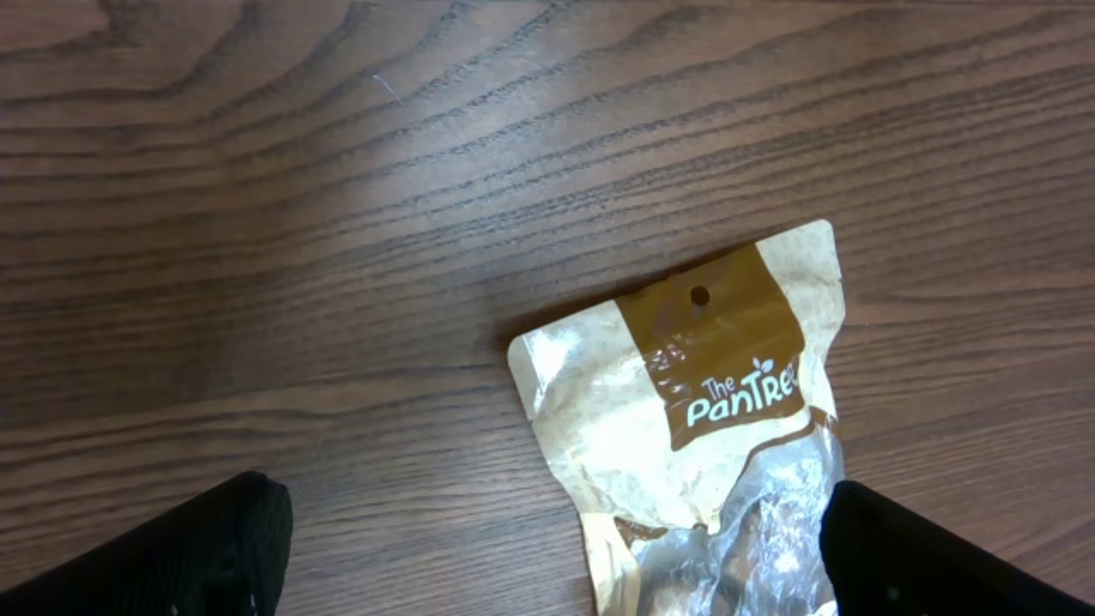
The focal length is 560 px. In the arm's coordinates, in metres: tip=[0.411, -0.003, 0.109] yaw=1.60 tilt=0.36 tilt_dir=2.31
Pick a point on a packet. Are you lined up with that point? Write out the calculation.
Packet: pixel (674, 390)
Where the gripper would land: (460, 332)
Gap right in the image ≈ 0.069 m
Gap up in the image ≈ -0.016 m
Image right, in the arm's axes = (cos(yaw), sin(yaw)) = (cos(1.60), sin(1.60)) = (-0.029, 1.000)
Image up, in the arm's axes = (-sin(yaw), cos(yaw)) = (-1.000, -0.029)
Move = gap right × image right + gap up × image up = 0.069 × (-0.029, 1.000) + (-0.016) × (-1.000, -0.029) = (0.014, 0.069) m
Target = tip + move = (0.411, -0.003) + (0.014, 0.069) = (0.425, 0.066) m
Length of the move = √(0.014² + 0.069²) = 0.070 m
Lined up (within 0.02 m)? 0.070 ≥ 0.02, so no
